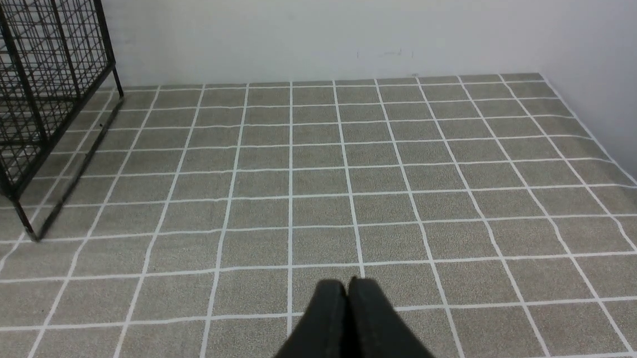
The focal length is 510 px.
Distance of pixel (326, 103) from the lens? Pixel (326, 103) sits about 540 millimetres away.
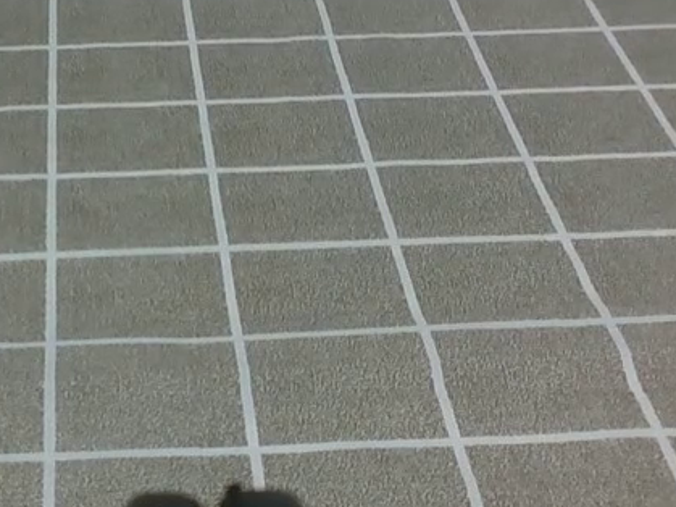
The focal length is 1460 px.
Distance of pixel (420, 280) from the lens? Pixel (420, 280) sits about 403 millimetres away.
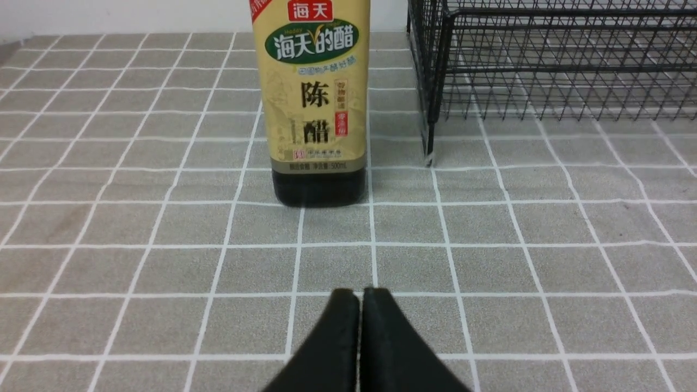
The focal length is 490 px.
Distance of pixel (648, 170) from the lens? Pixel (648, 170) sits about 372 millimetres away.
